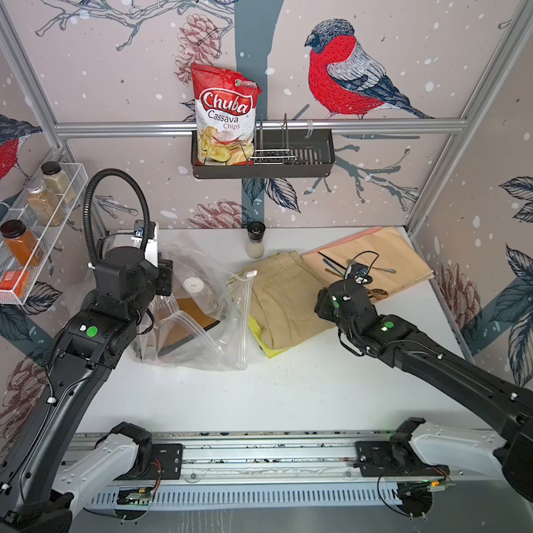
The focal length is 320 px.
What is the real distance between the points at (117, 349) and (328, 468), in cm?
58.8
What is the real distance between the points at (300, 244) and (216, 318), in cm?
46.6
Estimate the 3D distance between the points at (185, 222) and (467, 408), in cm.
102.7
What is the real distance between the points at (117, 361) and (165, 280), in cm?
17.5
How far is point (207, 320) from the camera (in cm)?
89.7
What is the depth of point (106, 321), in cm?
46.2
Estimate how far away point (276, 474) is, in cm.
73.2
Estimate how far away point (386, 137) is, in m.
1.025
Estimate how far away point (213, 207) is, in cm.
122.5
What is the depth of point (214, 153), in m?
0.878
